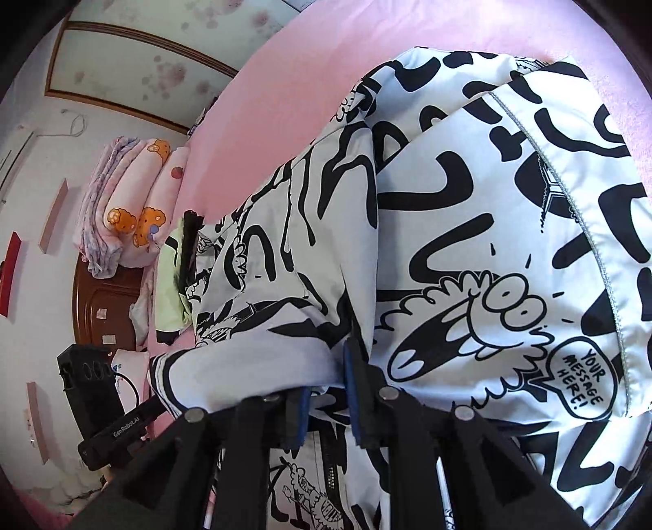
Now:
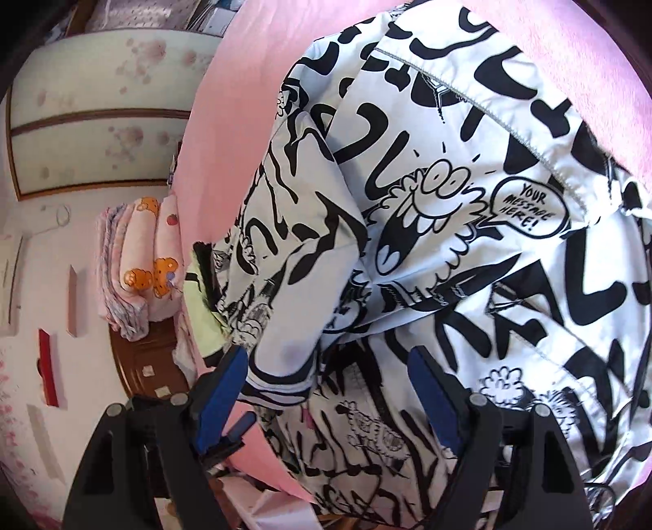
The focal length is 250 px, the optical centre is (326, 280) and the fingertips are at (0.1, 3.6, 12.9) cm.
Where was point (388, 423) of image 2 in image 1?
[333, 501]
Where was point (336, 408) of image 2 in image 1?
[279, 458]
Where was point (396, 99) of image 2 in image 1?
[494, 169]
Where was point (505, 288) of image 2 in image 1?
[515, 440]
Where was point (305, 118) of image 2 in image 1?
[364, 137]
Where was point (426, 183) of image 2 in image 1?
[491, 295]
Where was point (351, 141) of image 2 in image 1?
[413, 189]
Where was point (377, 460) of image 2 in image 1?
[307, 518]
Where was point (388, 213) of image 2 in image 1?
[432, 311]
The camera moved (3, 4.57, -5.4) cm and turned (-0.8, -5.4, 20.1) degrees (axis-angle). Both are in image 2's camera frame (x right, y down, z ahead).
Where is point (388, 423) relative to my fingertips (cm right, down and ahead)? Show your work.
In image 1: (333, 501)
Lens distortion: too large to triangulate
Depth ~ 22.5 cm
Right of the camera ~ 6.5 cm
Down from the camera ~ 15.0 cm
From the fingertips = (right, down, depth) - fingertips = (6.5, 15.0, 22.5) - (0.1, 3.6, 12.9) = (6.4, 11.4, 9.6) cm
Between the fingers? no
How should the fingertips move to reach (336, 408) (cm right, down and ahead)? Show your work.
In image 1: (279, 458)
Lens distortion: too large to triangulate
Depth ~ 29.2 cm
Right of the camera ~ 1.2 cm
Down from the camera ~ 16.5 cm
From the fingertips = (right, down, depth) - fingertips = (1.2, 16.5, 29.2) - (0.1, 3.6, 12.9) = (1.1, 12.9, 16.3) cm
Between the fingers? no
